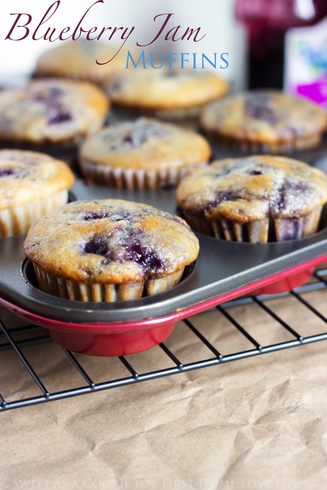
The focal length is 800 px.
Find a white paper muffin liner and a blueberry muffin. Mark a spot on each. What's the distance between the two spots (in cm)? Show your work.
White paper muffin liner: at (104, 289), depth ≈ 34.3 cm
Blueberry muffin: at (109, 250), depth ≈ 34.6 cm
Difference across the image ≈ 1.7 cm
Depth difference = 34.6 − 34.3 = 0.3 cm
Total distance = √(difference across the image² + depth difference²) = √(1.7² + 0.3²) = 1.7 cm
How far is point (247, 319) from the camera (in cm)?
43.1
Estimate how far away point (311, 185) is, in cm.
40.1
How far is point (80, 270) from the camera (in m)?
0.339
